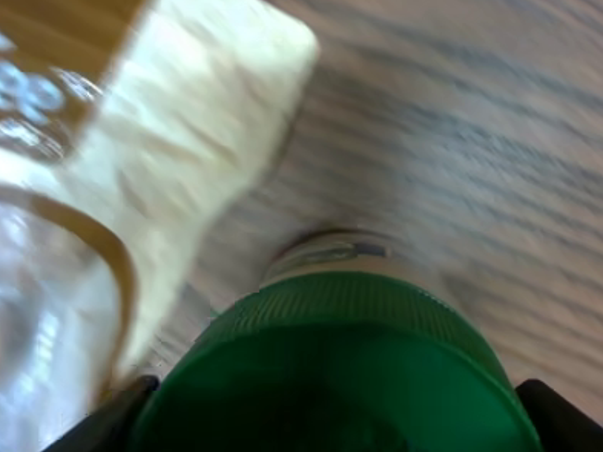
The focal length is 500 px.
**how far between the surface at column 556, row 245 and the green cap at column 333, row 394
Measure in inches.**
4.2

**The surface at column 474, row 245 to the surface at column 565, row 357, how far in inches?**
1.8

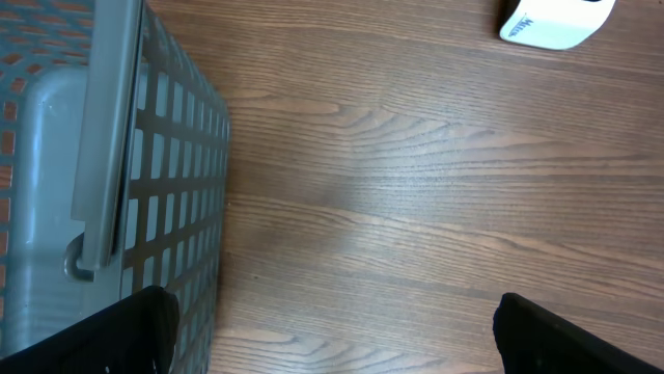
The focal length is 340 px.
**how far between the surface at column 384, row 298 and the scanner at column 549, row 21
Measure in inches.**
14.0

**The surface at column 371, row 63 to the surface at column 306, row 299, how far in inches?**
11.8

